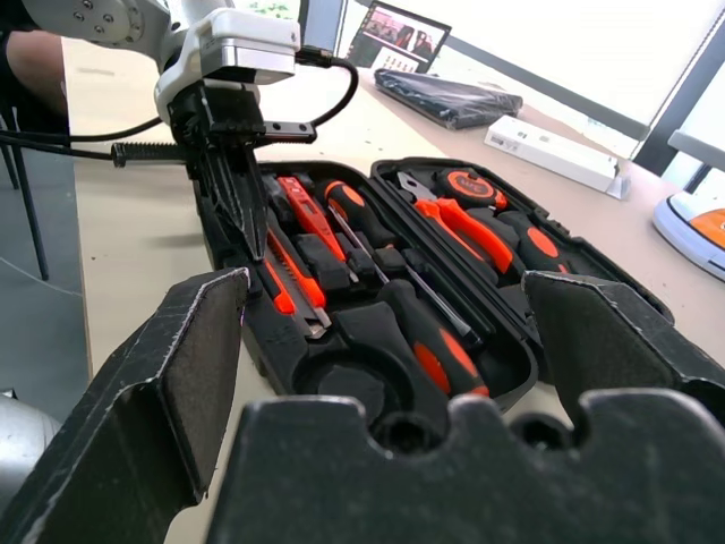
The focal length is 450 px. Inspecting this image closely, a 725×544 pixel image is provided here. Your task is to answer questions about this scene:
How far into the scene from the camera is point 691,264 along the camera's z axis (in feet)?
1.49

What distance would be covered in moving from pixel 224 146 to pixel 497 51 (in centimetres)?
89.2

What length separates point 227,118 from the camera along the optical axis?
0.809 ft

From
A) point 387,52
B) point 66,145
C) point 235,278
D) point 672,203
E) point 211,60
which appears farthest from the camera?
point 387,52

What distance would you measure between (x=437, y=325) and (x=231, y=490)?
0.21 meters

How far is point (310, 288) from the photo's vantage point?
0.825 feet

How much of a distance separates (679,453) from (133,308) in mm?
244

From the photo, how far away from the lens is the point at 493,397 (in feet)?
0.75

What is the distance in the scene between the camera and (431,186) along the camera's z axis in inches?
15.63

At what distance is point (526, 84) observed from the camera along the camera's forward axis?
92.2 cm

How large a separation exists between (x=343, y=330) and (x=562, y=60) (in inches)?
34.41

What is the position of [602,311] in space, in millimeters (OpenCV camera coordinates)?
(40, 7, 73)

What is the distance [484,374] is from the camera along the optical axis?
0.24m

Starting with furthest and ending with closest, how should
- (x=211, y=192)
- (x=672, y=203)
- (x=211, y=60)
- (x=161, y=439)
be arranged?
(x=672, y=203)
(x=211, y=192)
(x=211, y=60)
(x=161, y=439)

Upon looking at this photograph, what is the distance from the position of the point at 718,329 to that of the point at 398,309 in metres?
0.31

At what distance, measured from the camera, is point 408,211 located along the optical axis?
1.097 ft

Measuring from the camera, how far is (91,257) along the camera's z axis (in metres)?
0.26

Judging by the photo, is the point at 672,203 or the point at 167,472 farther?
the point at 672,203

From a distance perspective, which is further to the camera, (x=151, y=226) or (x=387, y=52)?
(x=387, y=52)

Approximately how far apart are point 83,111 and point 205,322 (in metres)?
0.42

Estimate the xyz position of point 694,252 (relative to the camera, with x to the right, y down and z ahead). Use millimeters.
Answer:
(342, -16, 446)

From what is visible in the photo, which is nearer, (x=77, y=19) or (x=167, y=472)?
(x=167, y=472)

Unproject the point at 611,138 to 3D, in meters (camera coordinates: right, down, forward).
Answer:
(0.481, -0.245, 0.838)
